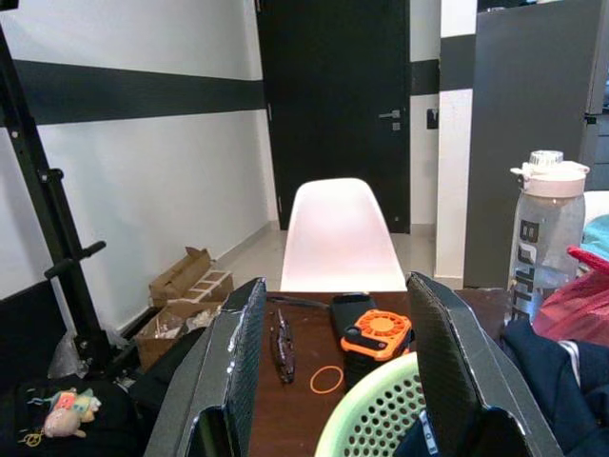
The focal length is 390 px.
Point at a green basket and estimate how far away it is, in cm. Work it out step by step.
Position in the image: (371, 419)
Edges: (347, 393), (405, 431)
Span in pixels = sqrt((405 - 347)^2 + (431 - 393)^2) = 69 px
True span: about 6.1 cm
Depth = focal length * true span / span in pixels = 390 * 6.1 / 69 = 34.5 cm
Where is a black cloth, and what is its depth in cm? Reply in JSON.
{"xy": [576, 413], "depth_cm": 28.7}
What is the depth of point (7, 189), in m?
1.25
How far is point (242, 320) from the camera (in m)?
0.09
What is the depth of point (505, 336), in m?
0.37
